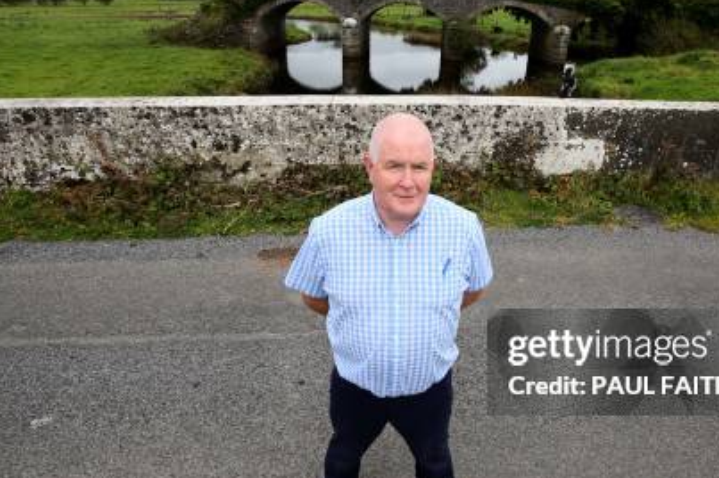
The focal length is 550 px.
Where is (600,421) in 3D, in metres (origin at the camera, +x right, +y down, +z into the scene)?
(1.37, 1.04, 3.07)

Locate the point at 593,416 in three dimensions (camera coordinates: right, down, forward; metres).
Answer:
(1.35, 1.02, 3.11)

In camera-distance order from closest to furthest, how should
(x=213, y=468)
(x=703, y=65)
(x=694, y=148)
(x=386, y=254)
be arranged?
(x=386, y=254)
(x=213, y=468)
(x=694, y=148)
(x=703, y=65)

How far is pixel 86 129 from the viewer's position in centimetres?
571

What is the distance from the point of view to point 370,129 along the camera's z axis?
5.87 meters

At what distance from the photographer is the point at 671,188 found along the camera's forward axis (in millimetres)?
5840

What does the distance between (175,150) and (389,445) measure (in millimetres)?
4018

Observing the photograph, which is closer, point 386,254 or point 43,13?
point 386,254

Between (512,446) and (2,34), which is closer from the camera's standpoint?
(512,446)

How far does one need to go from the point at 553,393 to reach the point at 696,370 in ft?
3.27

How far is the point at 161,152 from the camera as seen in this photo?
5.80m

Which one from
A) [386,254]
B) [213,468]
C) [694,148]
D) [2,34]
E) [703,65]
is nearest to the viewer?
[386,254]

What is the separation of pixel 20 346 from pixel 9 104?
3.10 m

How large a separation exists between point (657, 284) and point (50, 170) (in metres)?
5.81

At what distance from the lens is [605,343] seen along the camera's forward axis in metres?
3.73

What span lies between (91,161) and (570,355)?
4.92 m

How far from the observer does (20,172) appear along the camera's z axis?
5775 millimetres

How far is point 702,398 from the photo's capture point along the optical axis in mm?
3226

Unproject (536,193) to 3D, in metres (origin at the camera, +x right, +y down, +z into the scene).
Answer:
(1.87, -0.48, 5.74)

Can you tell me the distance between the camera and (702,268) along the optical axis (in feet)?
15.0

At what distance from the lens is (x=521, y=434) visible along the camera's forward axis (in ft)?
9.86

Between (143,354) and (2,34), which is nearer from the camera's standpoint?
(143,354)

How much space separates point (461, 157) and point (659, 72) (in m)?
21.1
